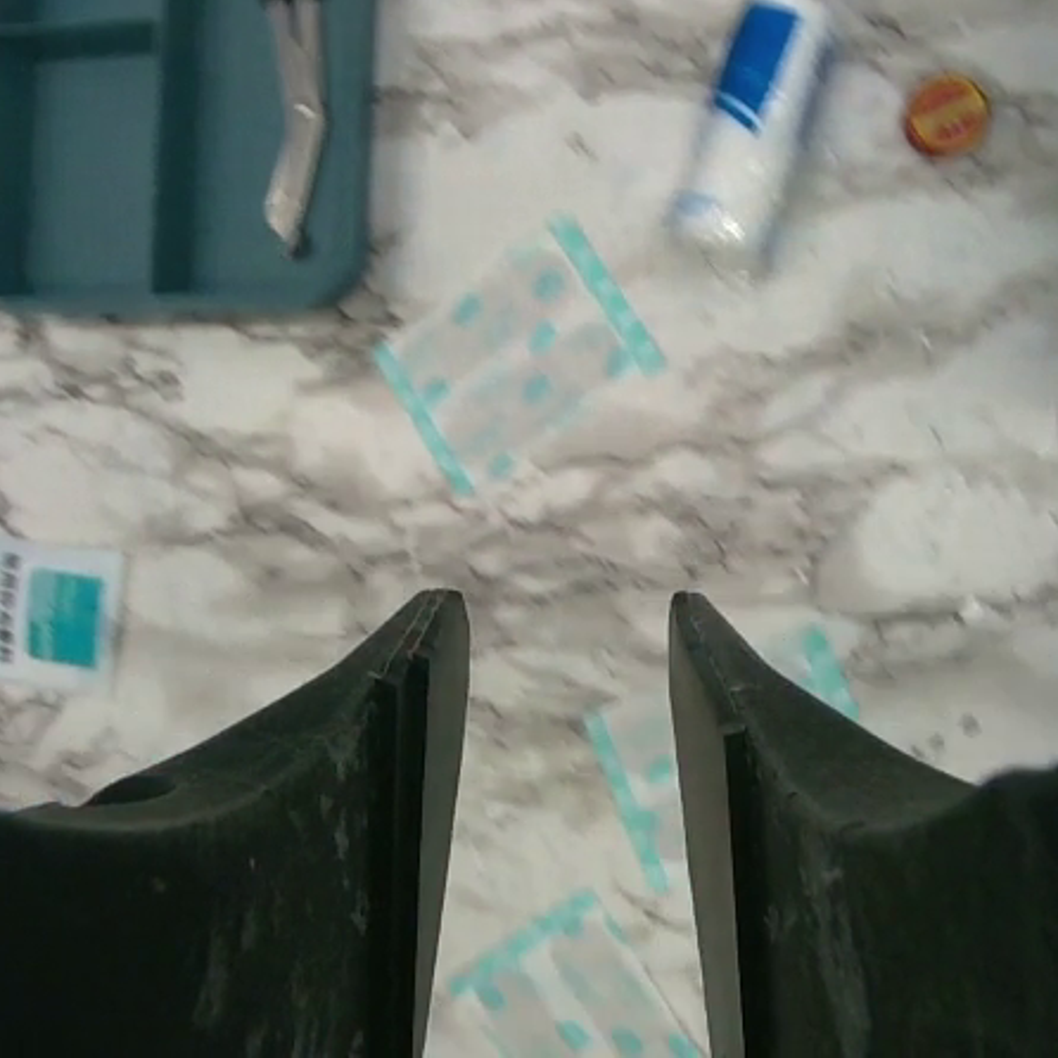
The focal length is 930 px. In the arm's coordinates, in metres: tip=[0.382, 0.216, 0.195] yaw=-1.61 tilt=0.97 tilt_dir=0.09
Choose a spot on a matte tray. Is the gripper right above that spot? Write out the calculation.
Matte tray: at (126, 103)
Spot straight below the gripper: (683, 594)
Gap right in the picture: about -0.215 m
Gap up in the picture: about 0.196 m
Picture right, in the arm's axes = (cos(yaw), sin(yaw)) = (cos(-1.61), sin(-1.61)) = (-0.039, -0.999)
Picture up, in the arm's axes = (-sin(yaw), cos(yaw)) = (0.999, -0.039)
Move = gap right * picture right + gap up * picture up = -0.215 * (-0.039, -0.999) + 0.196 * (0.999, -0.039) = (0.204, 0.207) m
New position = tip + move = (0.382, 0.216) + (0.204, 0.207) = (0.586, 0.423) m
Distance to move = sqrt(0.204^2 + 0.207^2) = 0.291 m
Lined up (within 0.02 m)? 0.291 >= 0.02, so no
